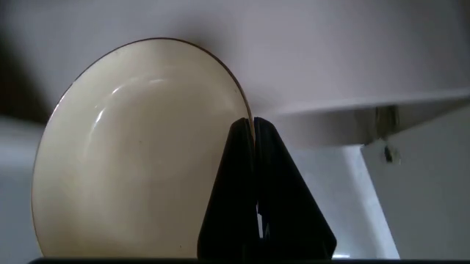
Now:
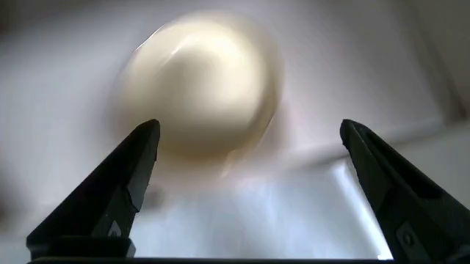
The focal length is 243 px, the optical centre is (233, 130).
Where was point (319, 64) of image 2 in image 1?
[359, 18]
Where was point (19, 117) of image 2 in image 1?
[63, 40]
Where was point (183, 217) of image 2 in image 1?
hidden
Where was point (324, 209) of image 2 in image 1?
[331, 188]
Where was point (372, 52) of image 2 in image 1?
[418, 10]
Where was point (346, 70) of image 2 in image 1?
[386, 26]
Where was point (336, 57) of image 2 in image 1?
[379, 13]
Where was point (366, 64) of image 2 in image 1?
[408, 22]
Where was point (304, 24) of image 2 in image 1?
out of view
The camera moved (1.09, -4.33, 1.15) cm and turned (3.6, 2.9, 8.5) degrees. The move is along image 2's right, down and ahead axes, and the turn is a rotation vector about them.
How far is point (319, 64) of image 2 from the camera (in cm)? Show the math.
Same point in image 1: (359, 18)
Lens distortion: small
Without the rotation = (359, 18) rotated by (-3.6, -2.9, -8.5) degrees = (325, 23)
Shift in y = 23 - 64 = -41 px
Pixels from centre = 23 - 130 = -107 px
Depth = (focal length · move down - pixels from centre · move ahead) / shift = (243 · (-4.33) - (-107) · 1.15) / (-41) = (-1052.19 - (-123.05)) / (-41) = -929.14 / (-41) = 22.7 cm
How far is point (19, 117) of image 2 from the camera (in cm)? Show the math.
Same point in image 1: (63, 40)
Lens distortion: small
Without the rotation = (63, 40) rotated by (-3.6, -2.9, -8.5) degrees = (37, 81)
Shift in y = 81 - 117 = -36 px
Pixels from centre = 81 - 130 = -49 px
Depth = (focal length · move down - pixels from centre · move ahead) / shift = (243 · (-4.33) - (-49) · 1.15) / (-36) = (-1052.19 - (-56.35)) / (-36) = -995.84 / (-36) = 27.7 cm
